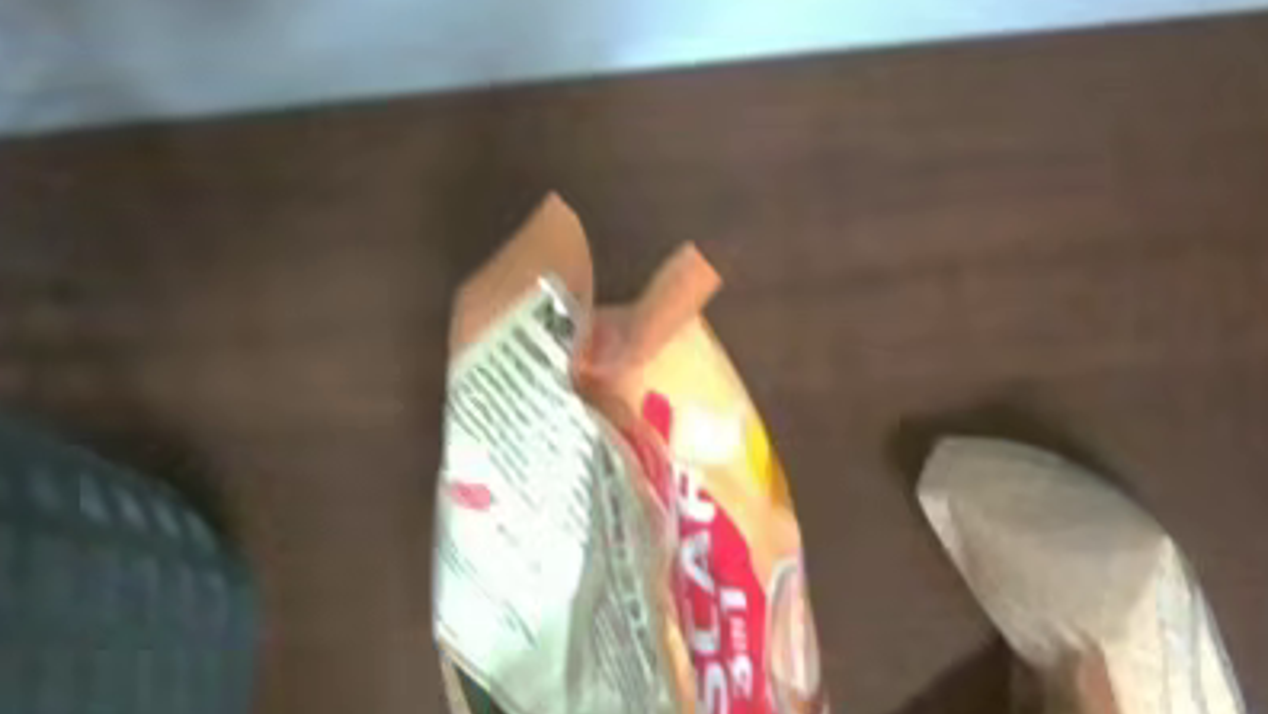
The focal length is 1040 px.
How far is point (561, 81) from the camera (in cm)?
46.4
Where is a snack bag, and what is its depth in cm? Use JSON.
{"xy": [619, 584], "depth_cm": 24.5}
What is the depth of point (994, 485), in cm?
35.5
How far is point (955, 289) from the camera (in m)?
0.41
